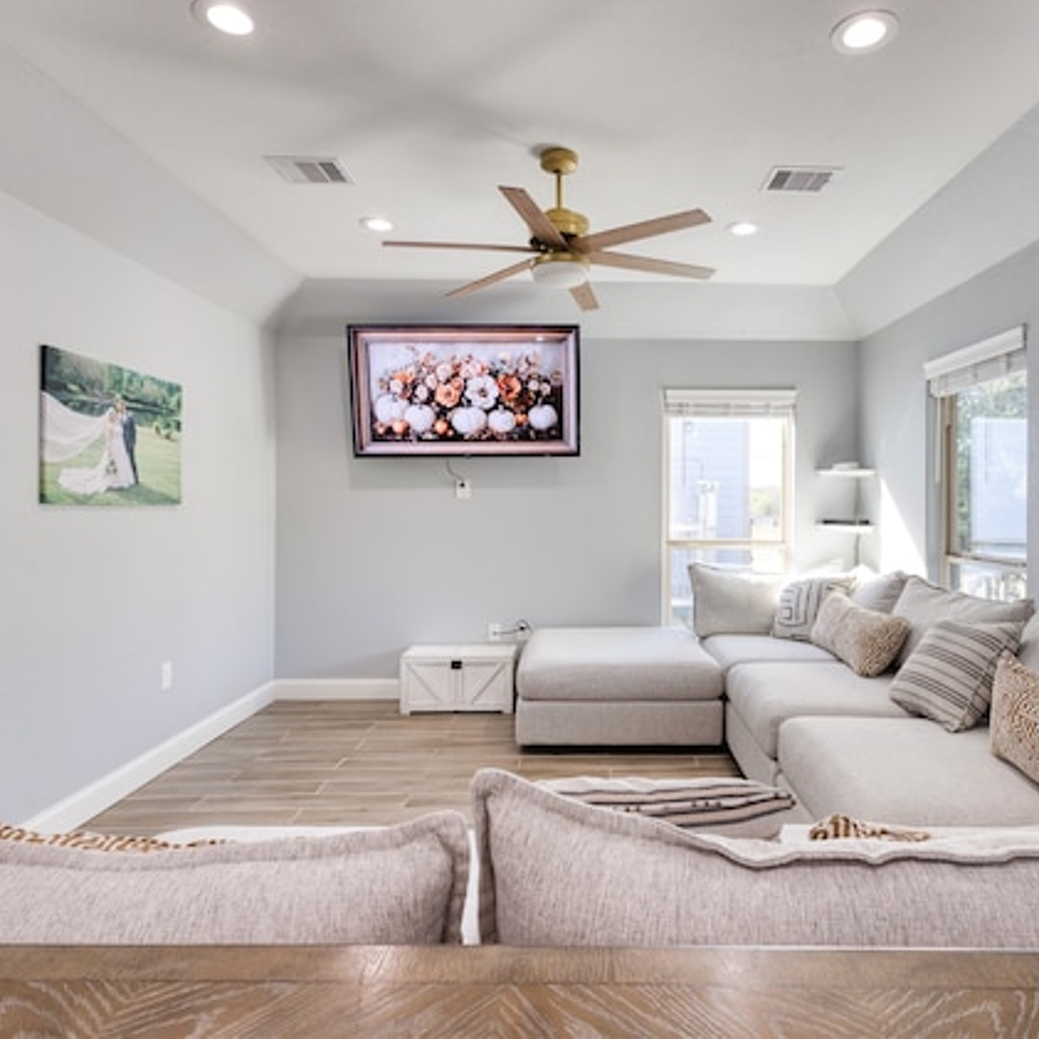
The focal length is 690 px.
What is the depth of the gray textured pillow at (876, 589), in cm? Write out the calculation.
Edges: (851, 591), (903, 591)
Physical size ≈ 27.6 cm
Size in the image = 903 − 851 = 52 px
Depth = focal length × physical size ÷ size in the image = 690 × 27.6 ÷ 52 = 366.2 cm
